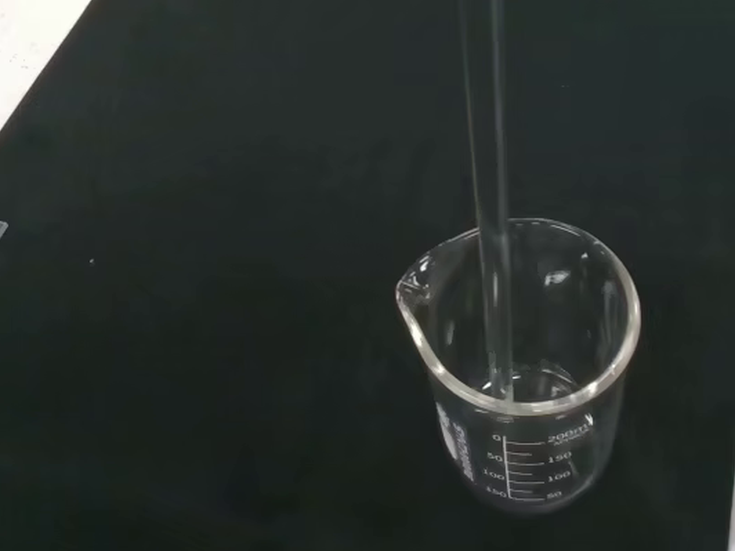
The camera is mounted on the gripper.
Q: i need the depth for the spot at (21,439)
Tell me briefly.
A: The scene depth at the spot at (21,439) is 15 in.
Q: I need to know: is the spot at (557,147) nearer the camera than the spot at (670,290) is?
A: no
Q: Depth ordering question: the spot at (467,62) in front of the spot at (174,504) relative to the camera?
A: no
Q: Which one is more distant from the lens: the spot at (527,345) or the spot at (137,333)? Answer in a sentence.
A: As for the spot at (527,345) and the spot at (137,333), the farther away is the spot at (137,333).
